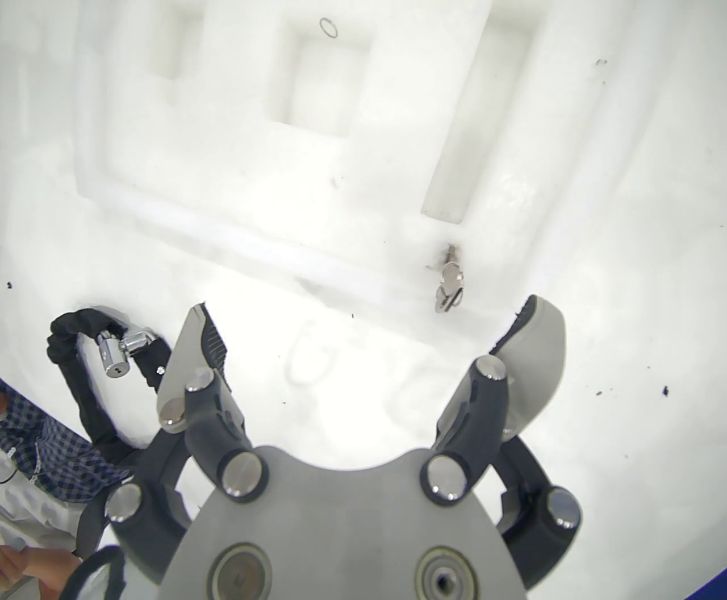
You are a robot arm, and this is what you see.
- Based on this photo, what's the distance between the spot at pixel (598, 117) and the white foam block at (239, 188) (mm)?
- Around 203 mm, point to point.
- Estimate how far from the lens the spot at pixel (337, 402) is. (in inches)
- Maybe 9.2 in.
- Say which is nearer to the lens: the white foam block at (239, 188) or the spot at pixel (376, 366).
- Going with the white foam block at (239, 188).
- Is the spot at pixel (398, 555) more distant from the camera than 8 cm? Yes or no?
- no
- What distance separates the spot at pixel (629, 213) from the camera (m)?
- Looks like 0.141 m.
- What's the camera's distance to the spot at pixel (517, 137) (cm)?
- Roughly 12.0 cm.
